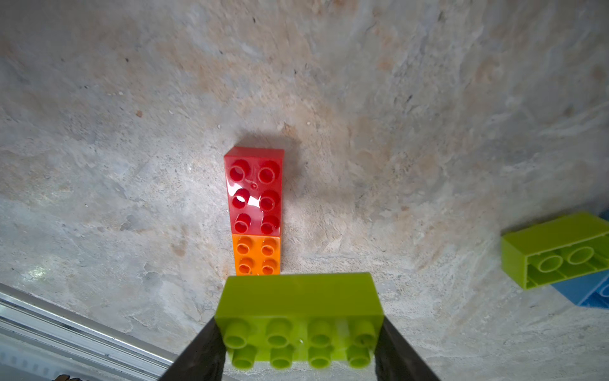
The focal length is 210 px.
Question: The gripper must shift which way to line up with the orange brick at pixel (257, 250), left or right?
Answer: Easy: left.

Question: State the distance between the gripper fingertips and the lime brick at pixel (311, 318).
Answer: Around 2.1 cm to the lime brick at pixel (311, 318).

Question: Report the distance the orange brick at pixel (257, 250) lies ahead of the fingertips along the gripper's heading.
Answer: I'd say 5.1 cm.

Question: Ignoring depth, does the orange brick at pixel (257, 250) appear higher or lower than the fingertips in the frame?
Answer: In the frame, the orange brick at pixel (257, 250) appears higher than the fingertips.

